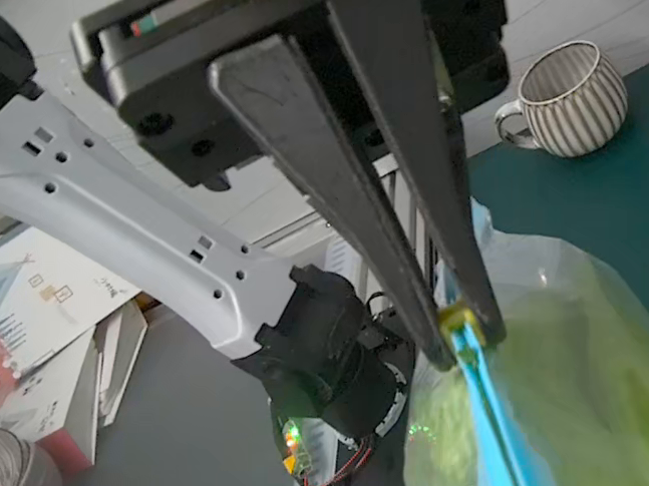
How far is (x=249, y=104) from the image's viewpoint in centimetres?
16.5

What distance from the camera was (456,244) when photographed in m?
0.15

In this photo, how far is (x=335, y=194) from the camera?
165mm

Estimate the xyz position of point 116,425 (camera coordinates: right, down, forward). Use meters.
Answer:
(-0.211, 0.187, 0.866)

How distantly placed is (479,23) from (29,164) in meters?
0.33

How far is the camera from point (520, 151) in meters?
0.71

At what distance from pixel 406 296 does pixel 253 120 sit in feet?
0.17

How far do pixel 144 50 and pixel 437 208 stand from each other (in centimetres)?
7.6

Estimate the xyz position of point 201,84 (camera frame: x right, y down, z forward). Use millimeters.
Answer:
(-26, -35, 175)

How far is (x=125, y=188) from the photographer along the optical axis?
1.503ft

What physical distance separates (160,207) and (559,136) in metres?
0.36

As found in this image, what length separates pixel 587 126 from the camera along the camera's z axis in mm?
602

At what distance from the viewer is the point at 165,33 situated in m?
0.17

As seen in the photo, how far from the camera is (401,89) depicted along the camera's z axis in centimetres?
14.9

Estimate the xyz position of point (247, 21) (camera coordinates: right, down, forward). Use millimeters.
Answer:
(-15, -47, 164)

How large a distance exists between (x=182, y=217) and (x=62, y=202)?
64 mm

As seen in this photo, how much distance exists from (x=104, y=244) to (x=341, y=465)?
0.809 ft

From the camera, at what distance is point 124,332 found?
949 mm
